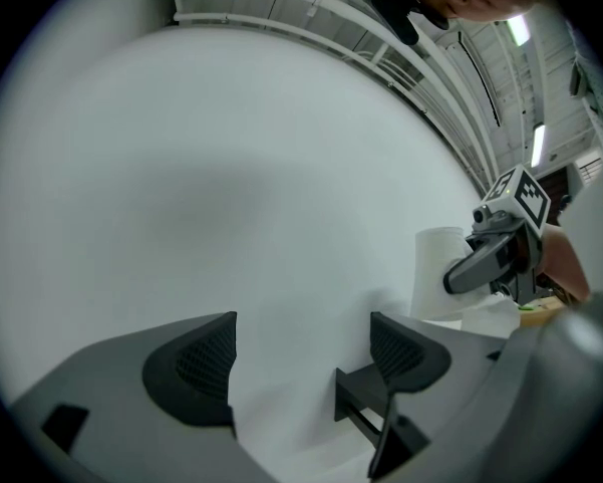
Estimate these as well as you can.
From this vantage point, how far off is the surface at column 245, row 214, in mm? 151mm.
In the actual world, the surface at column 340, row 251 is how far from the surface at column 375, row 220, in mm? 80mm.
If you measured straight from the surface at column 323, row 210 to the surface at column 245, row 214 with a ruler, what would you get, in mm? 94mm.
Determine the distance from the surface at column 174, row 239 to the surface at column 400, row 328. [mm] 181mm.
